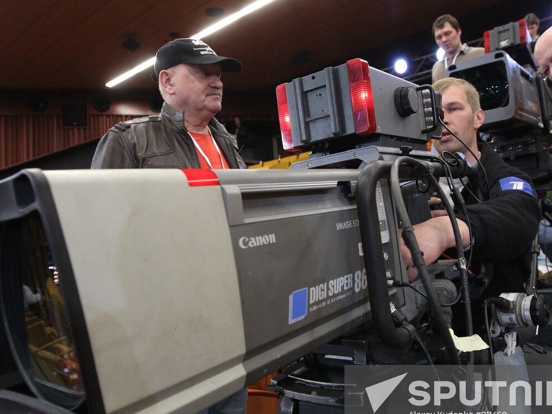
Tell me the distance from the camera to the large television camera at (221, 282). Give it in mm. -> 763
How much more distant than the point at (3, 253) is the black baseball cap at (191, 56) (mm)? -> 691
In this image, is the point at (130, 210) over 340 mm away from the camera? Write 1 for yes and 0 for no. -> 1
